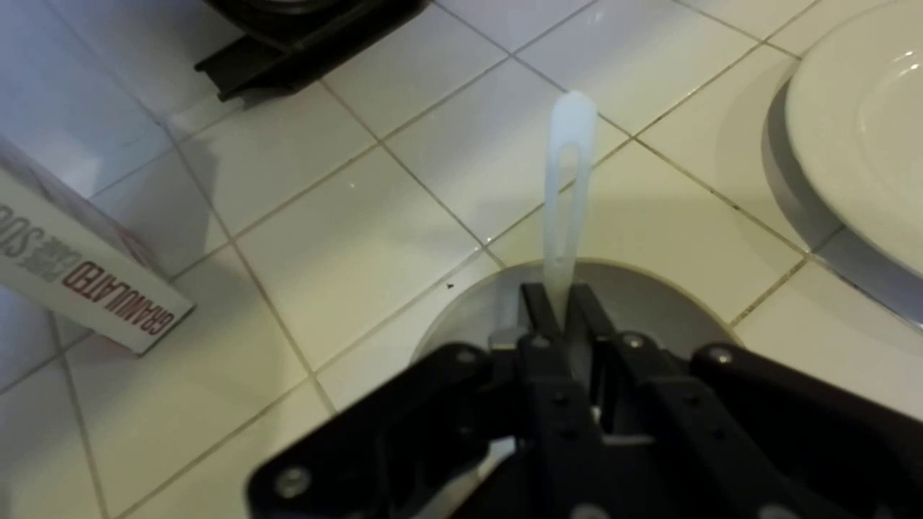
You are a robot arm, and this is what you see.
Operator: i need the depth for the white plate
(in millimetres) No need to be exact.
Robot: 277
